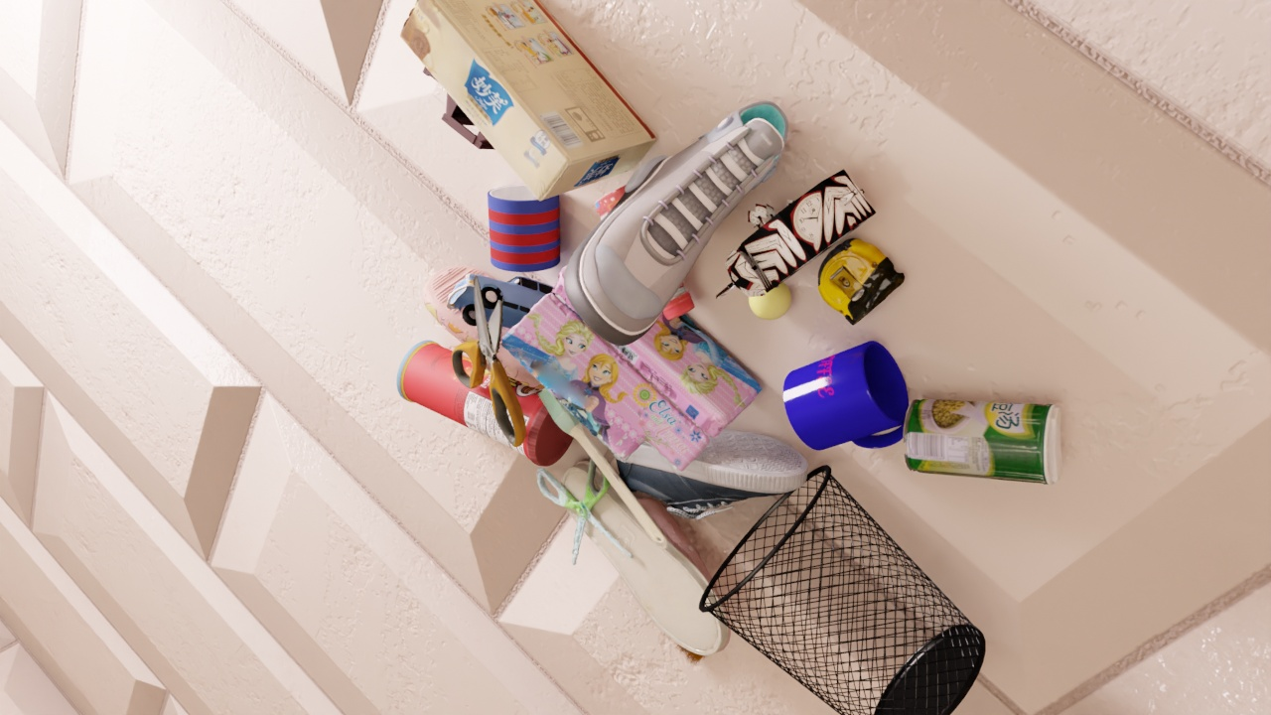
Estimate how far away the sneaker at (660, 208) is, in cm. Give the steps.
Edges: (766, 101), (590, 329)
Actual size across the line of sight ≈ 23.9 cm
Size in the image = √((766 - 590)² + (329 - 101)²) = 288 px
Focal length ≈ 910 px
Depth = focal length · actual size / size in the image = 910 · 23.9 / 288 = 75.5 cm
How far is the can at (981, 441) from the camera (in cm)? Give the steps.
Edges: (903, 432), (1060, 446)
Actual size across the line of sight ≈ 13.6 cm
Size in the image = √((1060 - 903)² + (446 - 432)²) = 158 px
Depth = focal length · actual size / size in the image = 910 · 13.6 / 158 = 78.3 cm
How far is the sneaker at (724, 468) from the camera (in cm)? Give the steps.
Edges: (632, 489), (804, 457)
Actual size across the line of sight ≈ 18.3 cm
Size in the image = √((804 - 632)² + (489 - 457)²) = 175 px
Depth = focal length · actual size / size in the image = 910 · 18.3 / 175 = 95.2 cm
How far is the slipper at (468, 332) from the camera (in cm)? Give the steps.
Edges: (462, 266), (520, 385)
Actual size across the line of sight ≈ 15.1 cm
Size in the image = √((520 - 462)² + (385 - 266)²) = 132 px
Depth = focal length · actual size / size in the image = 910 · 15.1 / 132 = 104.1 cm
